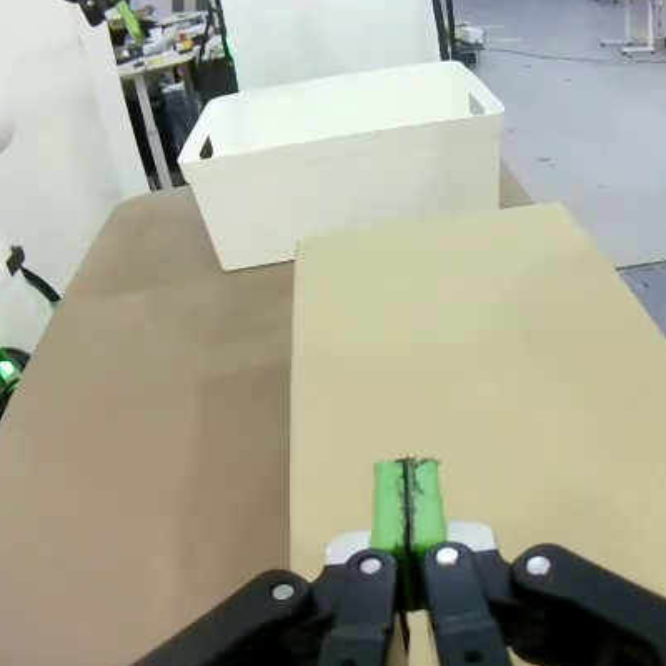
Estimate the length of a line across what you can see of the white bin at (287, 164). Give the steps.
True size ≈ 33.1 cm
Opposite edges: (194, 190), (501, 131)
Size in the image = √((501 - 194)² + (190 - 131)²) = 313 px
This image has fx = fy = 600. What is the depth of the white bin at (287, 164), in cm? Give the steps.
Distance = focal length · true size / size in the image = 600 · 33.1 / 313 = 63.5 cm
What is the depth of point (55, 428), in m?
0.482
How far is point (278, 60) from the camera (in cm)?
225.0
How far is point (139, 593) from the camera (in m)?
0.346
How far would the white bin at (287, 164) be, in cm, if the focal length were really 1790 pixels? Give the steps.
Distance = focal length · true size / size in the image = 1790 · 33.1 / 313 = 189.3 cm
